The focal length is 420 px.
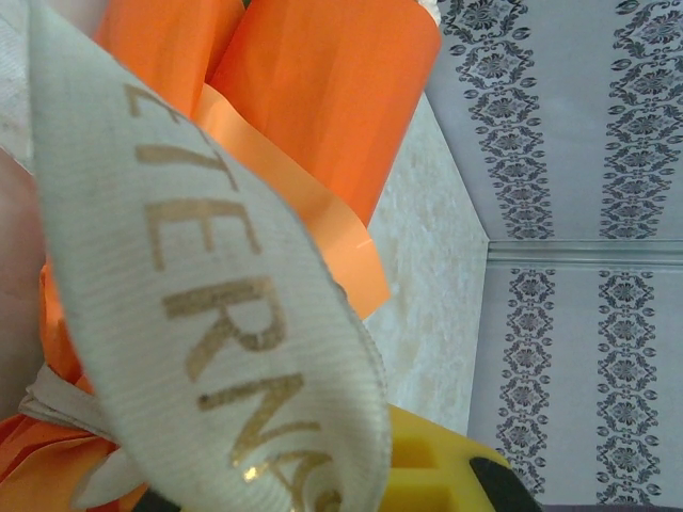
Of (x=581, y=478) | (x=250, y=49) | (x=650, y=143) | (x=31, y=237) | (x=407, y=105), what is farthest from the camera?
(x=581, y=478)

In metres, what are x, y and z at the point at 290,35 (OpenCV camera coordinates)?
(-0.017, -0.086, 0.161)

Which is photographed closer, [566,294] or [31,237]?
[31,237]

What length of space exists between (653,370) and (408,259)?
44.8cm

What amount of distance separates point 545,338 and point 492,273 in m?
0.141

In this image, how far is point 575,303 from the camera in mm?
667

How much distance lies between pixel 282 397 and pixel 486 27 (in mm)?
413

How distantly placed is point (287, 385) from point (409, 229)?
36.9 cm

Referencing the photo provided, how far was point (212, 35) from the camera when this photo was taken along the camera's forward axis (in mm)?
127

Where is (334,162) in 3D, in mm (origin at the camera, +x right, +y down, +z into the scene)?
(0, -34, 149)

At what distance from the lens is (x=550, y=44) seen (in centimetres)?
37.2

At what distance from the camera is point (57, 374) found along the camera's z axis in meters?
0.112

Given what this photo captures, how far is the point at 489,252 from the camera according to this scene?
0.744 m

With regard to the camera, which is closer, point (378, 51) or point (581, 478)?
point (378, 51)

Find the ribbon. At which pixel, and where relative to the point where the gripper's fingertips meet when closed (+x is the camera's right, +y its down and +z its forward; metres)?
(213, 298), offset (-0.015, -0.030, -0.045)

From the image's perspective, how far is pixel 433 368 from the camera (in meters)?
0.486

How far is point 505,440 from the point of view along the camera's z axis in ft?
2.084

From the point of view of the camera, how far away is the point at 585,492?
0.568 m
